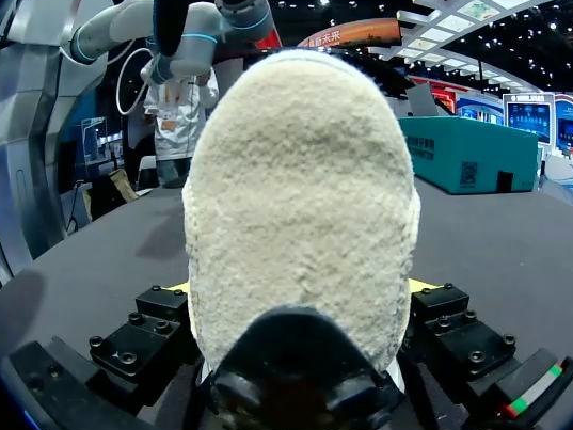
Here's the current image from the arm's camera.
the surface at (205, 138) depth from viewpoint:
6.0 cm
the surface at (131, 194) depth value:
158.4 cm
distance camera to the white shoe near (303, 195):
5.6 cm
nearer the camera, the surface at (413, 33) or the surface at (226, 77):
the surface at (226, 77)
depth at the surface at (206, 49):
35.2 cm
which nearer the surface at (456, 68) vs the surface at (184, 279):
the surface at (184, 279)
